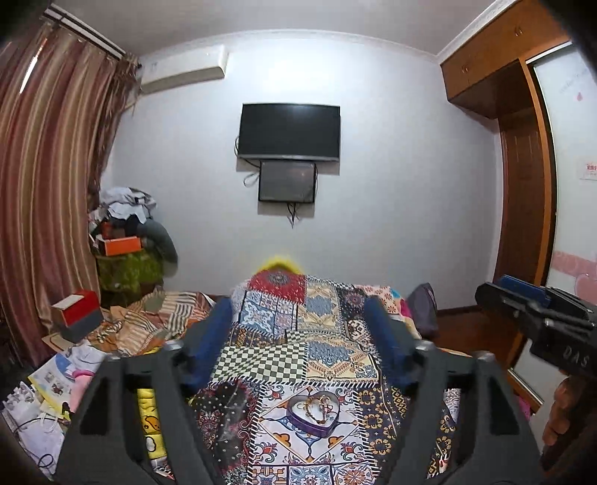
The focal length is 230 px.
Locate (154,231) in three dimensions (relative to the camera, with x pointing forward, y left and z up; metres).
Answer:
(1.444, 1.068, 0.065)

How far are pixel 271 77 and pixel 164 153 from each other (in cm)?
107.3

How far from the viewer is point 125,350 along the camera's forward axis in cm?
57.9

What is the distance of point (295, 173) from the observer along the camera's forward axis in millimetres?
1550

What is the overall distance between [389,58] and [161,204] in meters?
2.35

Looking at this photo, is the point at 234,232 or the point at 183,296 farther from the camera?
the point at 234,232

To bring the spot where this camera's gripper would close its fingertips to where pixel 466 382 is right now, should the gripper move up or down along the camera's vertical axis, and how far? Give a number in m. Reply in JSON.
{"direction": "down", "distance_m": 0.026}

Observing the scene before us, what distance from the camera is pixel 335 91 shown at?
150.8cm

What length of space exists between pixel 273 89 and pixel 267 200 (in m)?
0.90

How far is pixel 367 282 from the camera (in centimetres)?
175.5

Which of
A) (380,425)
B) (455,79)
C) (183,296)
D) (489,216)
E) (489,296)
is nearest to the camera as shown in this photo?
(489,296)

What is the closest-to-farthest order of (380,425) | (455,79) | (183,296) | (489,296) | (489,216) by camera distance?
(489,296) < (380,425) < (183,296) < (455,79) < (489,216)

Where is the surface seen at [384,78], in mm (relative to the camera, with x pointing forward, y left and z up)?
(1479, -714, 1357)

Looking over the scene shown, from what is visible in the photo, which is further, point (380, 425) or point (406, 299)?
point (406, 299)

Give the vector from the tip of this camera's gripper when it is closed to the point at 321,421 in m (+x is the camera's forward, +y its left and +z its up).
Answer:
(0.178, -0.038, -0.281)

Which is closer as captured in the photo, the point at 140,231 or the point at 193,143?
the point at 140,231

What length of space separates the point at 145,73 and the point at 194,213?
1488 mm

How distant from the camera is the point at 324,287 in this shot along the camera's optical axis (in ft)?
3.35

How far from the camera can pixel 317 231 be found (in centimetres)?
168.7

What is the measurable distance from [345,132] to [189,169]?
1235 mm

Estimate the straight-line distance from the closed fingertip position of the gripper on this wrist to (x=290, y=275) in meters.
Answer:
0.93

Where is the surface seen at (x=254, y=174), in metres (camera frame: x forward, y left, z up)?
(1.619, 0.333, 0.482)

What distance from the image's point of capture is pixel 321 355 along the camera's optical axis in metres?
0.52

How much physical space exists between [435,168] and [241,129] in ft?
5.16

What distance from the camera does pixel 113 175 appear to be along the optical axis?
1.58 m

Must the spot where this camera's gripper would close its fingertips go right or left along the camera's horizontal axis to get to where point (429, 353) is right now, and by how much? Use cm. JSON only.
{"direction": "right", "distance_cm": 5.5}

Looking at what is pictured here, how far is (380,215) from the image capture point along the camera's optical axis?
1.66 m
